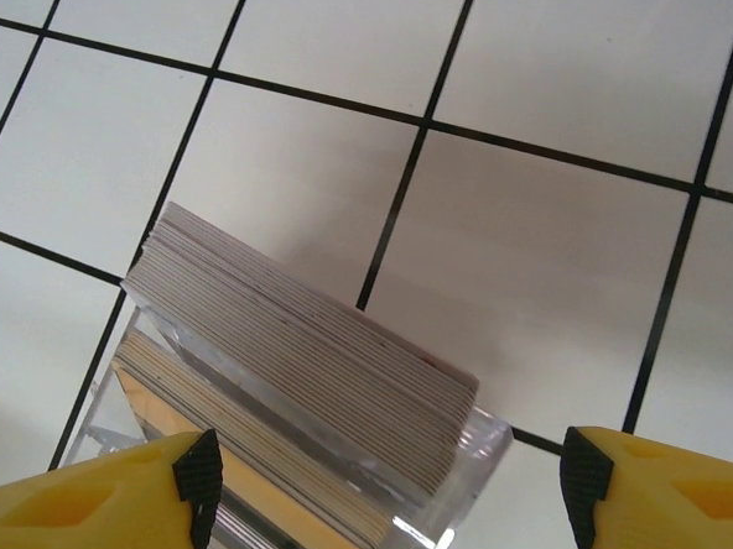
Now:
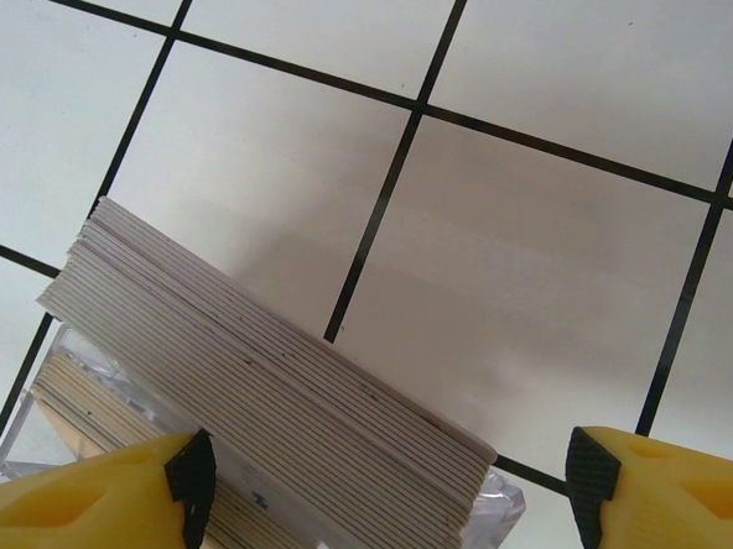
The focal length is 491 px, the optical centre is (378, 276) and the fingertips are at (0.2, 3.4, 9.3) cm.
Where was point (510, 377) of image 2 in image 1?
[511, 357]
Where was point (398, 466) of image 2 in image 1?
[402, 396]
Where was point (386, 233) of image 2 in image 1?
[397, 241]
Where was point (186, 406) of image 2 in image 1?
[238, 358]
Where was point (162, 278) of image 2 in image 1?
[217, 262]
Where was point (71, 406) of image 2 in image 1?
[144, 373]
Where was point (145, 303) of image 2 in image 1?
[205, 281]
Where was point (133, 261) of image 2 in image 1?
[194, 250]
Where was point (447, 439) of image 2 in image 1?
[441, 375]
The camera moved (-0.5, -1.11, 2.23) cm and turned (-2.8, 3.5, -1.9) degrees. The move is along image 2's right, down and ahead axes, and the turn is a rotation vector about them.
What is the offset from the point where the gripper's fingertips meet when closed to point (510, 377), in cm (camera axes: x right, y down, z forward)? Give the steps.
Match in image 1: (511, 357)
Lens distortion: small
Corrected for the turn = (511, 357) rotated by (2.8, -3.5, 1.9) degrees = (476, 335)
Disparity in y = 335 − 377 = -42 px
Pixels from centre = 335 − 276 = 59 px
Depth = (focal length × move down − pixels from centre × move ahead) ÷ disparity = (491 × (-1.11) − 59 × 2.23) ÷ (-42) = (-545.01 − 131.57) ÷ (-42) = -676.58 ÷ (-42) = 16.1 cm
Right of the camera = (x − centre x) × depth ÷ focal length = (510 − 378) × 16.1 ÷ 491 = 4.3 cm
Down from the camera = (y − centre y) × depth ÷ focal length = (377 − 276) × 16.1 ÷ 491 = 3.3 cm
From the fingertips = (right, down, depth) − fingertips = (4.3, 3.3, 16.1) − (0.2, 3.4, 9.3) = (4.1, -0.1, 6.8) cm
Between the fingers? no
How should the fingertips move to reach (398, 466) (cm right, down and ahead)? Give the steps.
Match in image 1: (402, 396)
Lens distortion: small
Corrected for the turn = (402, 396) rotated by (2.8, -3.5, 1.9) degrees = (368, 371)
Disparity in y = 371 − 466 = -95 px
Pixels from centre = 371 − 276 = 95 px
Depth = (focal length × move down − pixels from centre × move ahead) ÷ disparity = (491 × (-1.11) − 95 × 2.23) ÷ (-95) = (-545.01 − 211.85) ÷ (-95) = -756.86 ÷ (-95) = 8.0 cm
Right of the camera = (x − centre x) × depth ÷ focal length = (398 − 378) × 8.0 ÷ 491 = 0.3 cm
Down from the camera = (y − centre y) × depth ÷ focal length = (466 − 276) × 8.0 ÷ 491 = 3.1 cm
From the fingertips = (right, down, depth) − fingertips = (0.3, 3.1, 8.0) − (0.2, 3.4, 9.3) = (0.1, -0.3, -1.3) cm
Between the fingers? yes
